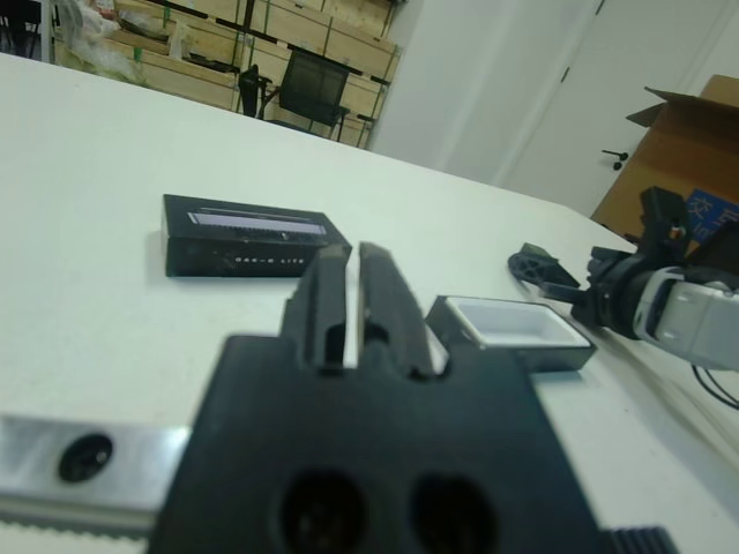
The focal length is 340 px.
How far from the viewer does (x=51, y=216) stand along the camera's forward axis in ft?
0.605

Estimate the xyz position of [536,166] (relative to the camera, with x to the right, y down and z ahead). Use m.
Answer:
(1.347, -0.809, 2.453)

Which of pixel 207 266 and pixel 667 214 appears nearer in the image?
pixel 207 266

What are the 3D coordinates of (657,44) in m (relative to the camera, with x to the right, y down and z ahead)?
(1.696, -1.292, 1.796)

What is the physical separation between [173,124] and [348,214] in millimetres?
251

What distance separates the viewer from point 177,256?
0.171m

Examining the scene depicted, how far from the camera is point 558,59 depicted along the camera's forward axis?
235.3 centimetres

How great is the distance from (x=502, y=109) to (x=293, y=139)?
2489 millimetres

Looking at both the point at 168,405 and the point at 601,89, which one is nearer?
the point at 168,405

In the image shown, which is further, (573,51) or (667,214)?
(573,51)

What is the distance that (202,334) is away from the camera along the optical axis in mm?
150

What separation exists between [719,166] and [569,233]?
4.759 ft

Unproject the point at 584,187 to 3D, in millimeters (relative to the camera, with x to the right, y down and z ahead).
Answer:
(1447, -562, 2087)

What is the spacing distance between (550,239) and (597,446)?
43.4 centimetres

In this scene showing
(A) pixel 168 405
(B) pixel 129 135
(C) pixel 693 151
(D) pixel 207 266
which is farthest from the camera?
(C) pixel 693 151

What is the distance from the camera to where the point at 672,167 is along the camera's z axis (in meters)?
1.570

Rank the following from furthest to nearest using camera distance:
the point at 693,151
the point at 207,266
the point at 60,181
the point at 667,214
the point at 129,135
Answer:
the point at 693,151
the point at 129,135
the point at 667,214
the point at 60,181
the point at 207,266

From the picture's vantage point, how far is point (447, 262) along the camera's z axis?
31.8 cm

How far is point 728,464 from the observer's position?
191mm

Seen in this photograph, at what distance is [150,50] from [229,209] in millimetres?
2467

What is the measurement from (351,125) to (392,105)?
0.308m

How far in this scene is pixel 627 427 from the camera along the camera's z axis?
19.2cm

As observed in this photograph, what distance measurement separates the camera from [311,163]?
1.504ft
